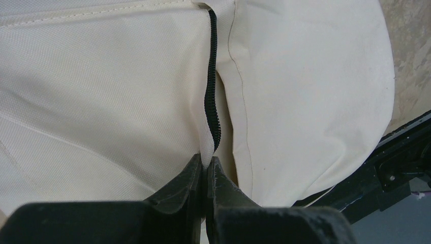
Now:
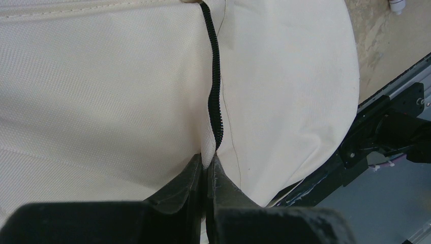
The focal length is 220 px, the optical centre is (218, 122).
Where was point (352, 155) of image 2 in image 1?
[392, 178]
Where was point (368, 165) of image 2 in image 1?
[411, 191]
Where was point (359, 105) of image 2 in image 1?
[402, 126]
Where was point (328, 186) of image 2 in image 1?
[363, 208]
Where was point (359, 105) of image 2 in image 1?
[403, 126]
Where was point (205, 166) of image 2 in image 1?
on the gripper
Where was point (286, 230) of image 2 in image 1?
on the gripper
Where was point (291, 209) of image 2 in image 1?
on the gripper
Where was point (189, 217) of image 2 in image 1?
on the gripper
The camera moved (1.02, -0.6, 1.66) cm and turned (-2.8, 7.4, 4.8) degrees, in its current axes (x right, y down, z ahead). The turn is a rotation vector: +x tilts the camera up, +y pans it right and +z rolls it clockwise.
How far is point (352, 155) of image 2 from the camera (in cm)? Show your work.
Same point in image 1: (392, 178)
Lens distortion: small
With the camera's turn undone = (392, 178) rotated by (2.8, -7.4, -4.8) degrees = (352, 150)
Parallax in y = 150 - 155 = -5 px, too small to triangulate
Depth by eye ≈ 39.7 cm
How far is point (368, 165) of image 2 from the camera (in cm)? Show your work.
Same point in image 1: (411, 191)
Lens distortion: small
With the camera's turn undone = (411, 191) rotated by (2.8, -7.4, -4.8) degrees = (368, 160)
Parallax in y = 160 - 165 = -5 px, too small to triangulate
Depth by eye ≈ 43.6 cm
